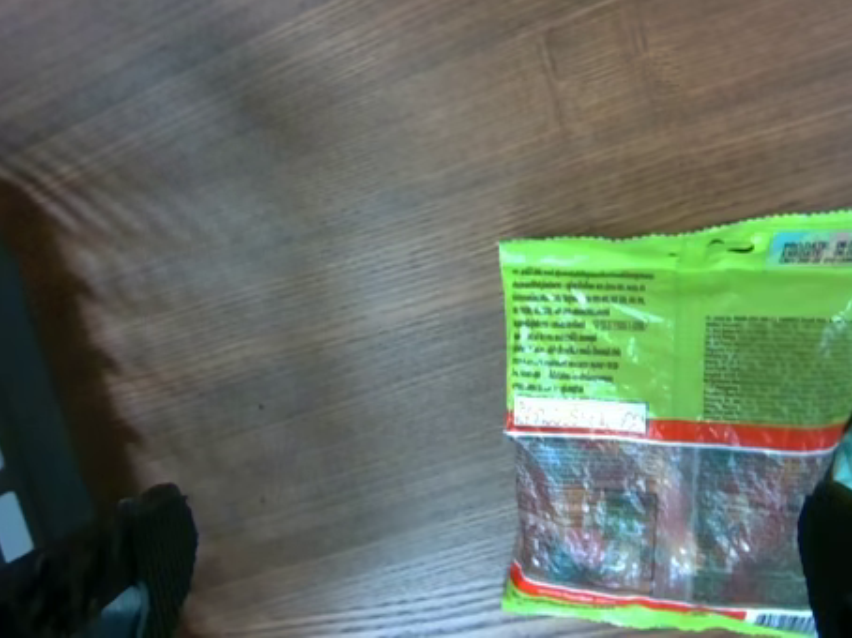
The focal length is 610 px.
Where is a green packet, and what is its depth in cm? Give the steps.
Location: (693, 336)
Endpoints: (507, 422), (847, 419)
Size in the image = √((847 - 507)² + (422 - 419)²) = 340 px
Real size ≈ 12.3 cm
Depth = focal length · real size / size in the image = 610 · 12.3 / 340 = 22.1 cm
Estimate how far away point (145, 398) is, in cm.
28.2
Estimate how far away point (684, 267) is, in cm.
21.7
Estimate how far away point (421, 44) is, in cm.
24.5
